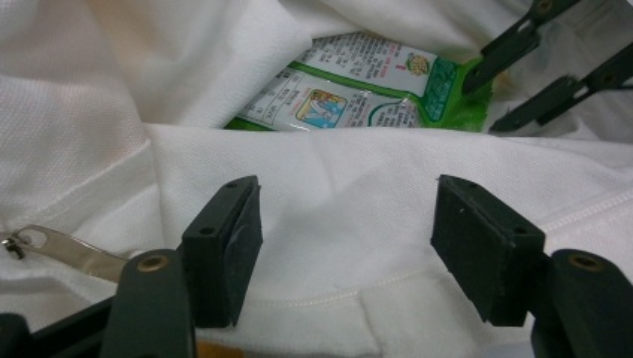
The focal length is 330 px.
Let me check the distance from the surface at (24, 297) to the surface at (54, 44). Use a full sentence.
The vector from the surface at (24, 297) to the surface at (54, 44) has a length of 3.3 inches.
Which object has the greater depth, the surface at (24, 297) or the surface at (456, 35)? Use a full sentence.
Comparing the surface at (24, 297) with the surface at (456, 35), the object at greater depth is the surface at (456, 35).
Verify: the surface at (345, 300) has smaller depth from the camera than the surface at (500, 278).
No
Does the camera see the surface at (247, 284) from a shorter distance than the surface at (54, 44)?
Yes
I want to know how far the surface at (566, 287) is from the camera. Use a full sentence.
The surface at (566, 287) has a depth from the camera of 2.2 inches.
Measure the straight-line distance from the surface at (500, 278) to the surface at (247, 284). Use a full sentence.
The Euclidean distance from the surface at (500, 278) to the surface at (247, 284) measures 2.4 inches.
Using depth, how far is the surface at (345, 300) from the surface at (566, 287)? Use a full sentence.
The distance from the surface at (345, 300) to the surface at (566, 287) is 2.2 inches.
